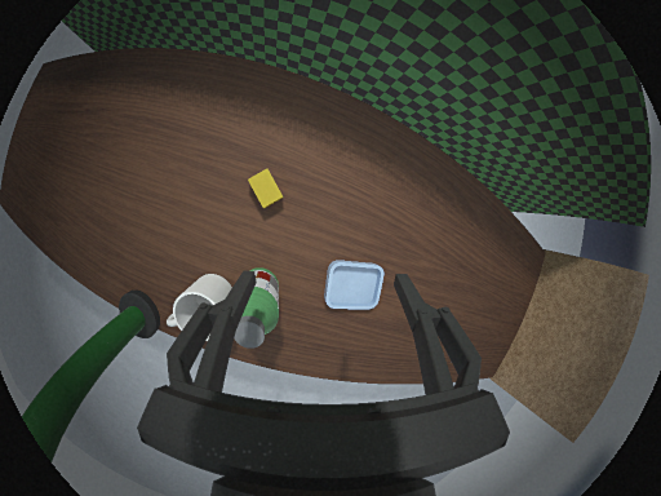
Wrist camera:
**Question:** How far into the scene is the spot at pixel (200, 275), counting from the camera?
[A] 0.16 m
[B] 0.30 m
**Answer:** B

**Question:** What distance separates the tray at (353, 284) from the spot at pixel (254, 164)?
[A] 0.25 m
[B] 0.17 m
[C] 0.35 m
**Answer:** A

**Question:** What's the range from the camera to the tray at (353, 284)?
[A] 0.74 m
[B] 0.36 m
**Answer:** B

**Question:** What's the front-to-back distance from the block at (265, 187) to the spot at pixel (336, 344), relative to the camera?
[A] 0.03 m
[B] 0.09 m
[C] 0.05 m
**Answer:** B

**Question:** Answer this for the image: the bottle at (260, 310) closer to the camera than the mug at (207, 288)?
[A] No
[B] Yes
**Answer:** B

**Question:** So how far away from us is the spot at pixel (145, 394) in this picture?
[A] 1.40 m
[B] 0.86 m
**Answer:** B

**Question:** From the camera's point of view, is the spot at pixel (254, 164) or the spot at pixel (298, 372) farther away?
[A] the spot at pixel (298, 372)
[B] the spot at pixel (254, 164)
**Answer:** A

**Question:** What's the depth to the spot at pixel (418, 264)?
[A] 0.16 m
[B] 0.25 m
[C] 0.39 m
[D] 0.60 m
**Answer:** C

